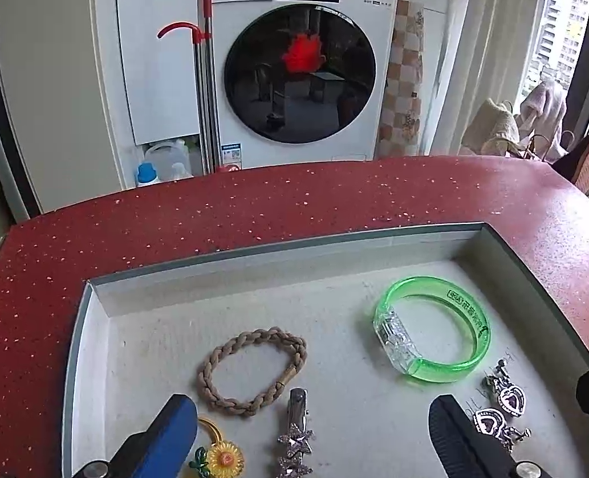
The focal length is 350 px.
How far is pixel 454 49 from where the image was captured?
1.217 metres

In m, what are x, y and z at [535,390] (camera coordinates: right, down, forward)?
(0.151, 0.088, 0.166)

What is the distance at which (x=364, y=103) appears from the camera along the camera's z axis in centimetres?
116.9

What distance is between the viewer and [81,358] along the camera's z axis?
0.157 metres

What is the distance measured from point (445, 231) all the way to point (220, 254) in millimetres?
159

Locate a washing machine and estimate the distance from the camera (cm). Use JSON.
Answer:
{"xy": [303, 64], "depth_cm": 103.3}

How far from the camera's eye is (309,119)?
45.64 inches

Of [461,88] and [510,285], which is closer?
[510,285]

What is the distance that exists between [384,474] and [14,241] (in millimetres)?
391

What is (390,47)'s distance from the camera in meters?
1.097

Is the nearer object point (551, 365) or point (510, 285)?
point (551, 365)

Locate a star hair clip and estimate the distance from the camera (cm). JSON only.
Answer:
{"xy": [292, 457], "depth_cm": 13.9}

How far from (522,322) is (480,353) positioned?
6.5cm

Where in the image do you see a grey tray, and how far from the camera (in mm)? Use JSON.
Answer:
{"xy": [286, 249], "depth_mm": 219}

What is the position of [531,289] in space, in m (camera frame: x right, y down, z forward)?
(0.164, 0.028, 0.203)

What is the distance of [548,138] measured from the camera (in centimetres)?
71.0

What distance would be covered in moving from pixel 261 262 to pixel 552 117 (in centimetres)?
88.3

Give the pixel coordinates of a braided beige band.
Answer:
(252, 371)

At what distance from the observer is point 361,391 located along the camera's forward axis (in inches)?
6.76

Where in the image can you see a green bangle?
(431, 337)

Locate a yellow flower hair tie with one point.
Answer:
[218,465]

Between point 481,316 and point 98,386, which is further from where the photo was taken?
point 481,316

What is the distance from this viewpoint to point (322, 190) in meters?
0.339
